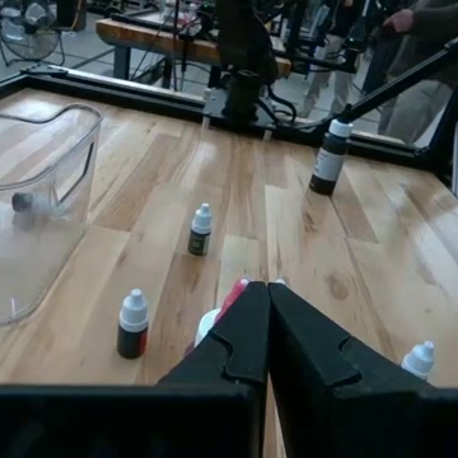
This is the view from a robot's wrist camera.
If the camera's far clipping plane were pulled steadily inward, which of the small bottle at pixel 331,153 or the white cap at pixel 134,305 would get clipped first?
the small bottle
When the small bottle at pixel 331,153 and the white cap at pixel 134,305 are slid together sideways, which edge of the white cap at pixel 134,305 makes contact, right or left?
right
Would the small bottle at pixel 331,153 have to shift left in the image to move horizontally toward the white cap at pixel 134,305?
yes
